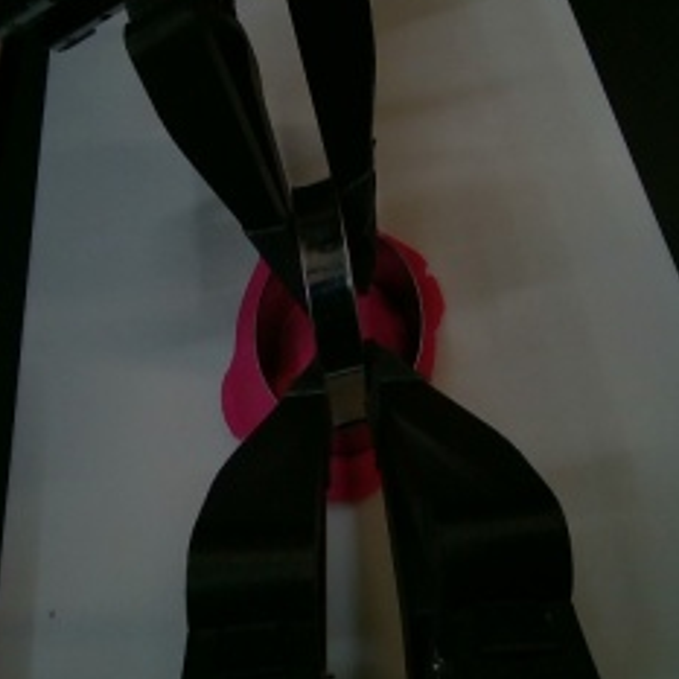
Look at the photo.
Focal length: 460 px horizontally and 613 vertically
Input: For this image, is pixel [473, 473] less than 18 centimeters away from the camera?
Output: yes
Input: Which of pixel [601, 330] and pixel [240, 499] is the camera farther from?
Output: Pixel [601, 330] is deeper.
Input: Pixel [566, 103] — depth?
Output: It's roughly 16.8 centimeters from the lens.
